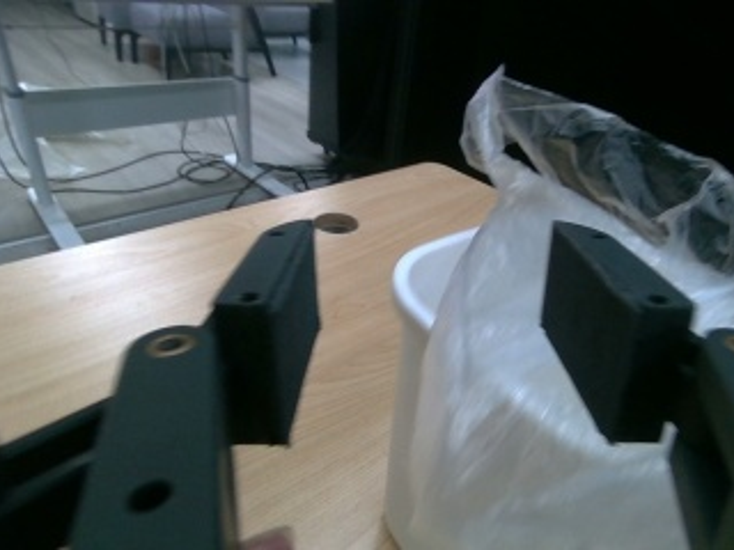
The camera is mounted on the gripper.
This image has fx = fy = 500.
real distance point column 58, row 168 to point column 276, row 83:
1.83 metres
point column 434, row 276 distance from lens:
0.21 metres
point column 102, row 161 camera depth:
2.10 metres
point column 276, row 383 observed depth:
0.08 metres
